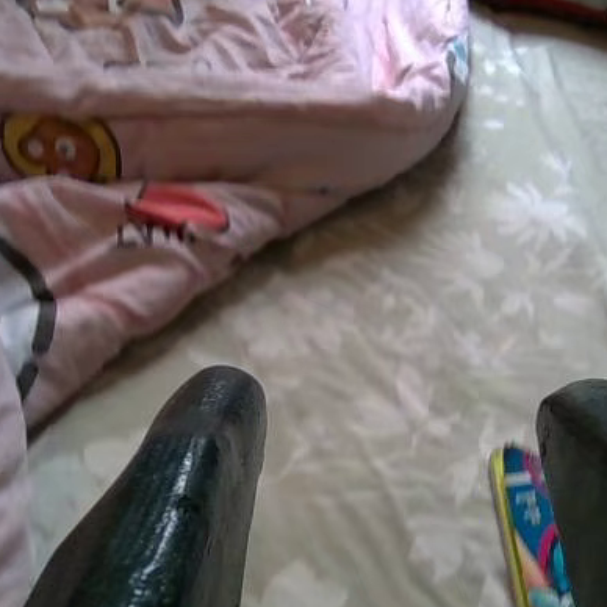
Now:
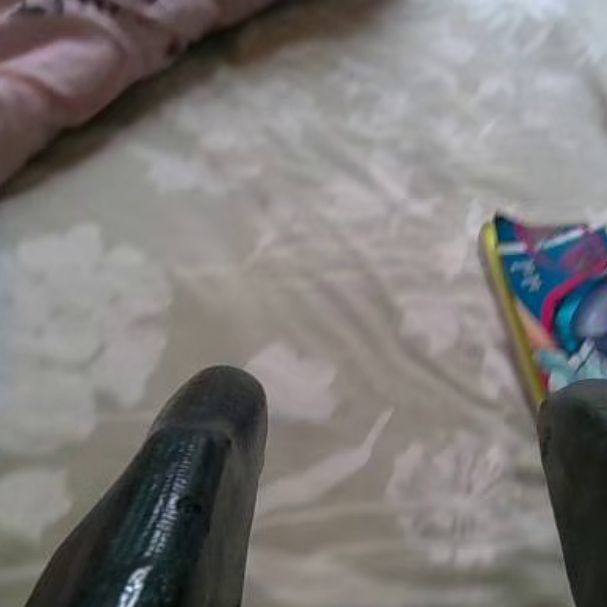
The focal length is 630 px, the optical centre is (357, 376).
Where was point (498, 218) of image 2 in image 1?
[507, 448]
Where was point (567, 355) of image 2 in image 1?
[558, 596]
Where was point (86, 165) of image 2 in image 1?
[151, 369]
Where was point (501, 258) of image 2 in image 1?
[507, 490]
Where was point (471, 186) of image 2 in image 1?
[487, 404]
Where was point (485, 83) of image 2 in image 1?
[509, 300]
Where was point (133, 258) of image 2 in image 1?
hidden
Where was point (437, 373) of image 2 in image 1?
[438, 602]
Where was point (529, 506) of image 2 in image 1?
out of view
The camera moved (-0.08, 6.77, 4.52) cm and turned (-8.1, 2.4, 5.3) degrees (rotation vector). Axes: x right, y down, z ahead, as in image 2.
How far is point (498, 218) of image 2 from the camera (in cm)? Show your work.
Match in image 1: (507, 448)
Lens distortion: small
With the camera's turn undone = (507, 448) rotated by (8.1, -2.4, -5.3) degrees = (481, 346)
Shift in y = 346 - 218 = 128 px
Pixels from centre = 346 - 376 = -30 px
Depth = (focal length * move down - pixels from centre * move ahead) / shift = (630 * 6.77 - (-30) * 4.52) / 128 = (4265.1 - (-135.6)) / 128 = 4400.7 / 128 = 34.4 cm
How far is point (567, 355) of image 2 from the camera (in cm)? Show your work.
Match in image 1: (558, 596)
Lens distortion: small
With the camera's turn undone = (558, 596) rotated by (8.1, -2.4, -5.3) degrees = (537, 481)
Shift in y = 481 - 355 = 126 px
Pixels from centre = 481 - 376 = 105 px
Depth = (focal length * move down - pixels from centre * move ahead) / shift = (630 * 6.77 - 105 * 4.52) / 126 = (4265.1 - 474.6) / 126 = 3790.5 / 126 = 30.1 cm
